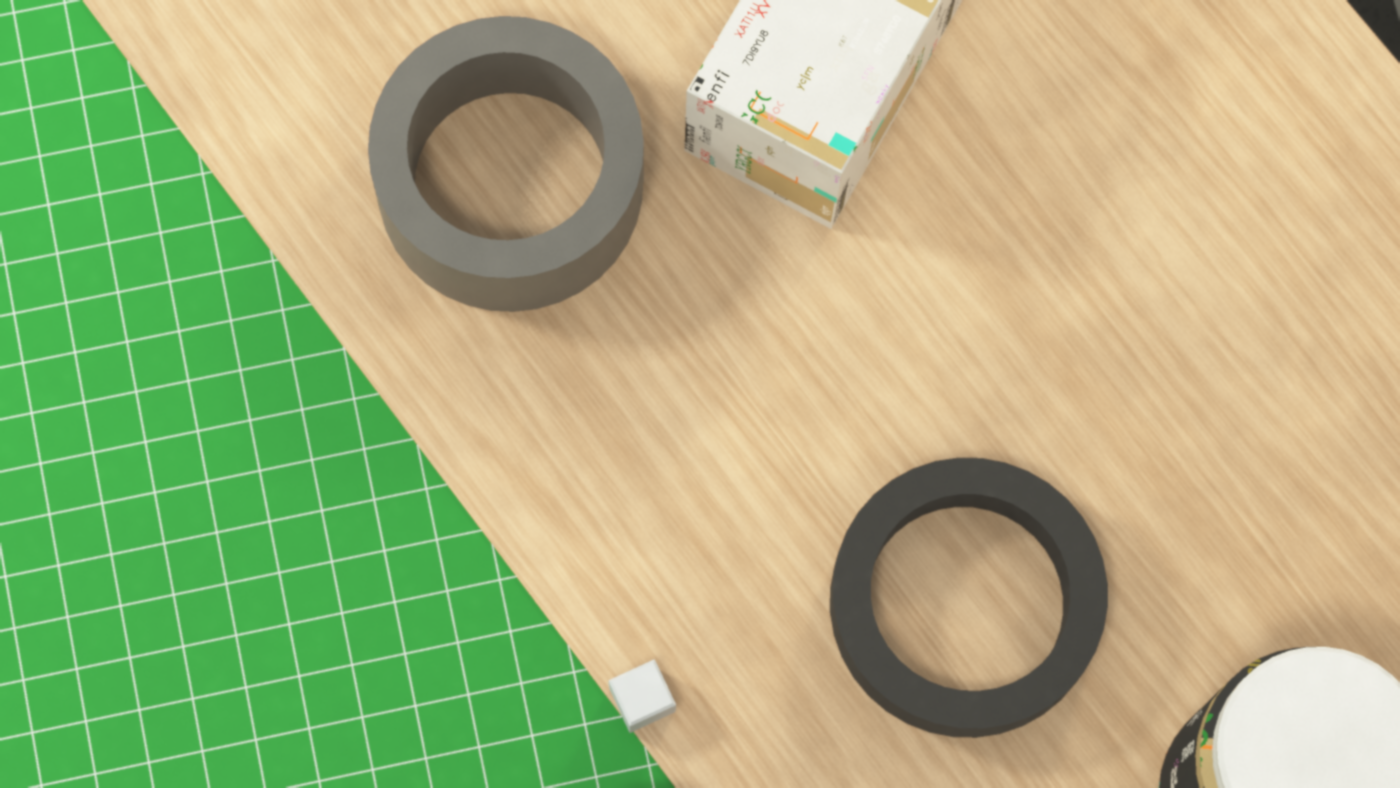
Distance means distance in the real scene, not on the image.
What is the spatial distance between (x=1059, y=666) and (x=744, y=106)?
0.24 meters

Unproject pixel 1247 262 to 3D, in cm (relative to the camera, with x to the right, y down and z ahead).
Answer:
(21.7, -5.2, 135.3)

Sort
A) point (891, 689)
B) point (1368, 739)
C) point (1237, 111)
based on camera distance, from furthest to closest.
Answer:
1. point (1237, 111)
2. point (891, 689)
3. point (1368, 739)

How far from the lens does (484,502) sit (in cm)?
132.4

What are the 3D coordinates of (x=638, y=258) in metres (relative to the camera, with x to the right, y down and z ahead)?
(-0.024, -0.054, 1.349)

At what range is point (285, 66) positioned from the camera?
53.79 inches

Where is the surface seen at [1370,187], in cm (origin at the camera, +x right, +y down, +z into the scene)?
(26.8, -8.2, 136.2)

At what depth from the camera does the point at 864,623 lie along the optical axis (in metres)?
1.29

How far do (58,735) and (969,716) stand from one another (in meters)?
0.35

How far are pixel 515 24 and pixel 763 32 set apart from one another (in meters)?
0.10

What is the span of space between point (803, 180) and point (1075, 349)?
12.9cm

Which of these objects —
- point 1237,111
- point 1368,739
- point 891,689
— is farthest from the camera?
point 1237,111

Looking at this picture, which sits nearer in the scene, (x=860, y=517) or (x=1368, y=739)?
(x=1368, y=739)

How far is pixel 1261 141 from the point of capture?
4.480ft

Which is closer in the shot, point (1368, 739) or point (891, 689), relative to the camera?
point (1368, 739)

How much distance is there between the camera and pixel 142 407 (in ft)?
4.37

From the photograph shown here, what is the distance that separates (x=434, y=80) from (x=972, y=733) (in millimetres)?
324

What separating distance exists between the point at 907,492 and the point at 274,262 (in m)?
0.27

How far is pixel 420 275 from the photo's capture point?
1339 millimetres

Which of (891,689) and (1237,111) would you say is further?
(1237,111)

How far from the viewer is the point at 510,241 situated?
1.30m

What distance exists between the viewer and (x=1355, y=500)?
133.0 cm

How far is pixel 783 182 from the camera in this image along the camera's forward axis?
133.0 centimetres
